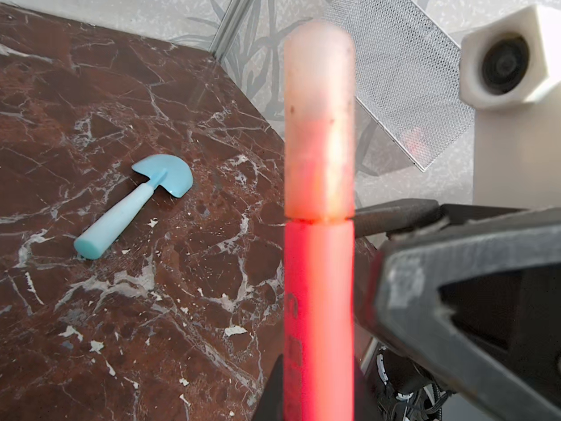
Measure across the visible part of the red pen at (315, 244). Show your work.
Real size ≈ 1.4 cm
Edges: (285, 244), (353, 244)
Size in pixels = 353 - 285 = 68 px
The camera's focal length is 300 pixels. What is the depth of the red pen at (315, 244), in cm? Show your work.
Depth = focal length · real size / size in pixels = 300 · 1.4 / 68 = 6.2 cm
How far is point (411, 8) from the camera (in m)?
0.564
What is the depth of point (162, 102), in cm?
52.8
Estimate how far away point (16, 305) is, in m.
0.245
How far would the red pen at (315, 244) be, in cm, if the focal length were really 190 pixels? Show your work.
Depth = focal length · real size / size in pixels = 190 · 1.4 / 68 = 3.9 cm
